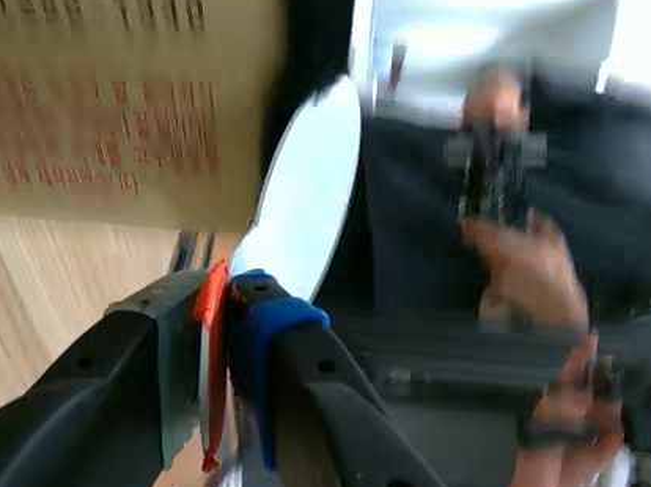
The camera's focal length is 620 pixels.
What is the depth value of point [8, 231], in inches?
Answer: 8.1 inches
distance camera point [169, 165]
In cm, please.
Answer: 14.7 centimetres
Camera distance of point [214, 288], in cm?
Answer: 10.1 centimetres
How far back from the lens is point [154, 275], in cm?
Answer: 37.2 centimetres
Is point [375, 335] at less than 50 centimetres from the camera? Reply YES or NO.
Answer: NO
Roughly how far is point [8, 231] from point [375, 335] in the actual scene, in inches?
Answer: 24.5 inches
